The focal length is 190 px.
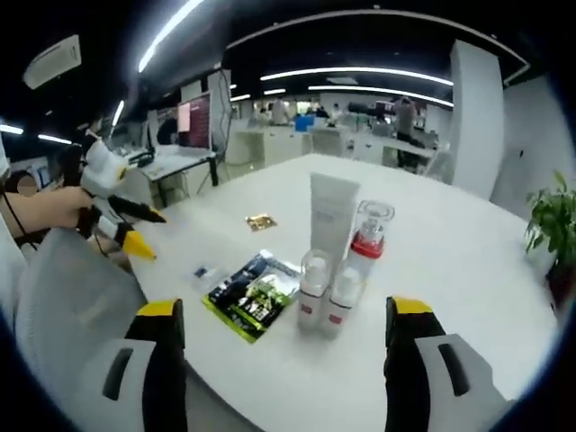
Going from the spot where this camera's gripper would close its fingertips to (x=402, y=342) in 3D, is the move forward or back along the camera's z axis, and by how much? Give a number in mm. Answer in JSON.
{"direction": "back", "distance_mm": 74}

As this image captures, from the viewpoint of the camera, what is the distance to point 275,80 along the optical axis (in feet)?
13.94

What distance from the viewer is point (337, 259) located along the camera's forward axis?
233mm

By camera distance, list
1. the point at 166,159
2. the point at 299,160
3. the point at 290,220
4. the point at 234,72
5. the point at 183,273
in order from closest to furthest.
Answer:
the point at 183,273, the point at 290,220, the point at 166,159, the point at 299,160, the point at 234,72

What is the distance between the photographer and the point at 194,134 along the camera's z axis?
2.224 ft

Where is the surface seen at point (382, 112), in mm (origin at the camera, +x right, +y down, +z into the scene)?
(2490, -2670, 3912)

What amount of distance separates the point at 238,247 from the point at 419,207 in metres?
0.59

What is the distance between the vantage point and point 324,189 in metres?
0.21

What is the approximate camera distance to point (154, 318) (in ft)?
0.24

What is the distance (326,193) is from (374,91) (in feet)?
17.39

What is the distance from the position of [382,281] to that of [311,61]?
506.2 centimetres

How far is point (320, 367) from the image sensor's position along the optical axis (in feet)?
0.58

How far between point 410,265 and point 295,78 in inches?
216.91

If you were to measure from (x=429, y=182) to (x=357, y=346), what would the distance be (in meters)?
0.97

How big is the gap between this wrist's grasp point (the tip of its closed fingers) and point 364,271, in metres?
0.10

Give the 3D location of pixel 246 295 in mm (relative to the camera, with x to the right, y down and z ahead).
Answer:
(-62, 126, 282)

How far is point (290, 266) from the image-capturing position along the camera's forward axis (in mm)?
341

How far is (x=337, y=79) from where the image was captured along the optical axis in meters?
3.99

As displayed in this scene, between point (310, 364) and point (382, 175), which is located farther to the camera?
point (382, 175)

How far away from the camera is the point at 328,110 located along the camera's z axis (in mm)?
4566

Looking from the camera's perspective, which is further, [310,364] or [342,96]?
[342,96]

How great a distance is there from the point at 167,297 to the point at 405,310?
0.34m

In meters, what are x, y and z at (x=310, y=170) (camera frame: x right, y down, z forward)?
(0.119, -0.221, 0.887)

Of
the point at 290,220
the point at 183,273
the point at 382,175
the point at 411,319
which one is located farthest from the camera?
the point at 382,175

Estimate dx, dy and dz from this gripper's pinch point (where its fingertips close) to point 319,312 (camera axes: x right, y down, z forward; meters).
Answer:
(0.029, 0.058, 0.075)

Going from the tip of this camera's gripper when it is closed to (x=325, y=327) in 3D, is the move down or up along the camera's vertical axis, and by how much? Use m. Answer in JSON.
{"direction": "down", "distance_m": 0.083}

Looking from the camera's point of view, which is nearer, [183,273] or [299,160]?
[183,273]
